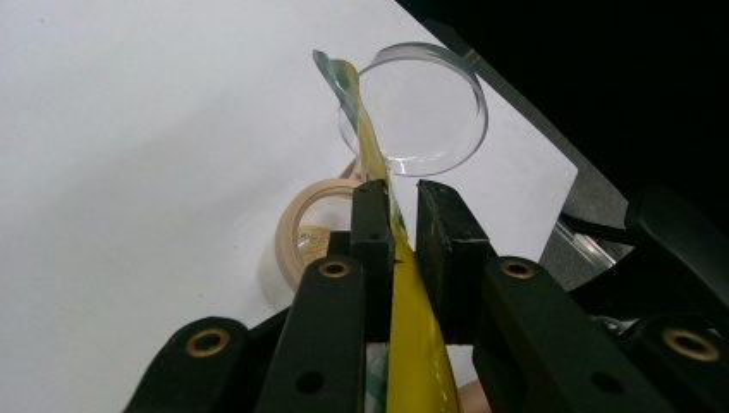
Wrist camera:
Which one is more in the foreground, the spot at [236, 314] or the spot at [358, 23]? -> the spot at [236, 314]
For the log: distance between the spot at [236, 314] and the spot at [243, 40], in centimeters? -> 25.3 centimeters
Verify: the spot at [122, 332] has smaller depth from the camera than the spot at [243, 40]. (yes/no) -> yes
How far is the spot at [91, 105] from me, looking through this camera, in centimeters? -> 28.3 centimeters
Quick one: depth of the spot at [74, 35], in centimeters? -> 29.8 centimeters
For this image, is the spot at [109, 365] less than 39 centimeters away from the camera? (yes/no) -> yes
